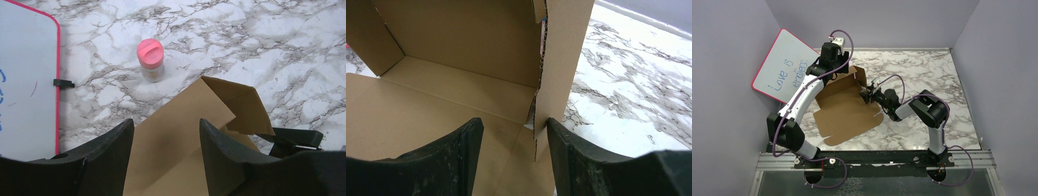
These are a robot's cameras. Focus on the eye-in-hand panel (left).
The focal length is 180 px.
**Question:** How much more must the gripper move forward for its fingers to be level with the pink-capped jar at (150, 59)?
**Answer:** Around 0.139 metres to go.

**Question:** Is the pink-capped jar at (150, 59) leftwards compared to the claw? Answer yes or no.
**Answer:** Yes.

